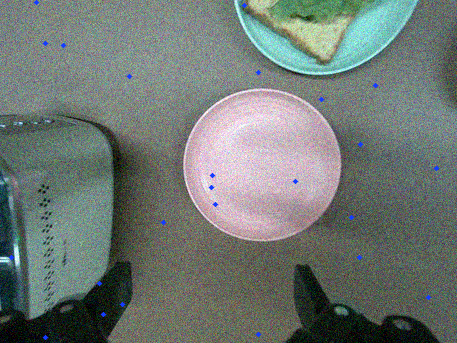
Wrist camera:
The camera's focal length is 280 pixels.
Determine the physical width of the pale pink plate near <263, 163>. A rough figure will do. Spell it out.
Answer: two hundred two millimetres
